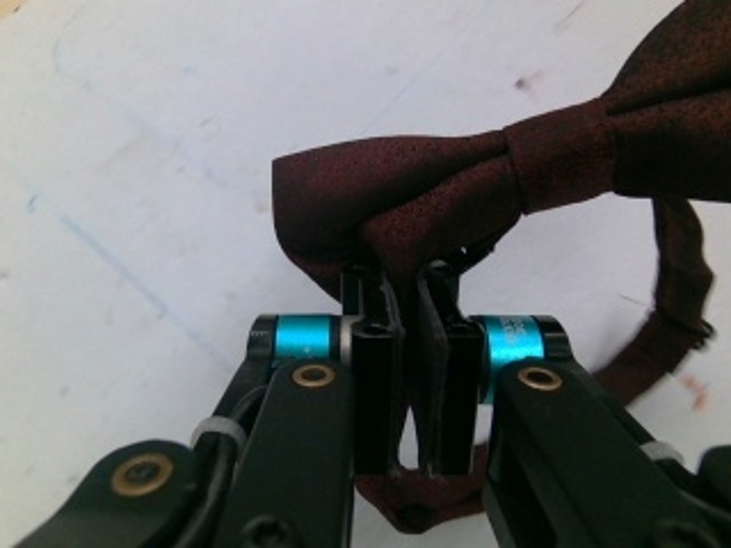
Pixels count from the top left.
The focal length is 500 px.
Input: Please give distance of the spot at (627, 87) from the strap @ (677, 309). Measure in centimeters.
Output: 5.8
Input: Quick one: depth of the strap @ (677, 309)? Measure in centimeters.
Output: 11.4
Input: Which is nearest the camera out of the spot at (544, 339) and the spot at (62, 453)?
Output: spot at (544, 339)
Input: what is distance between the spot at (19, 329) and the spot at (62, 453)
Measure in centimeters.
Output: 5.4
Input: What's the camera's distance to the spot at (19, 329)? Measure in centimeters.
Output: 18.7
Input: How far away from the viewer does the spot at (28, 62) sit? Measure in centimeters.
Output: 24.5
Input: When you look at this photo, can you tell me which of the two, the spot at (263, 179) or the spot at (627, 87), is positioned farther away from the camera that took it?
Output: spot at (263, 179)
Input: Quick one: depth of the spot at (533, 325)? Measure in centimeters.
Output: 8.4
